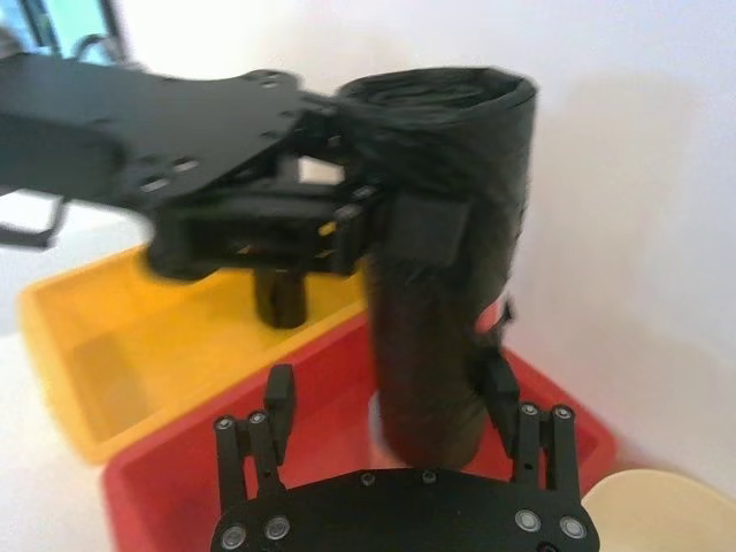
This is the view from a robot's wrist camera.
From where this photo was taken, how far away is the point at (672,58), in metres? 0.179 m.
Of the point at (547,422) and the point at (338,436), which sits deeper in the scene? The point at (338,436).
how far past the point at (616,212) is the point at (192,530), depth-wise
Use metres. 0.052 m.
If I'm looking through this camera, how far away is the point at (332,44), in metres? 0.325 m.
Checking: how far is the point at (322,368) from my camera right now, in metres? 0.308 m.
What distance separates the point at (322,368) from the point at (672,58), in metres? 0.249 m.
Estimate how far the point at (616,212) lies from the point at (338,436) in the physical scene. Use metres. 0.226 m.
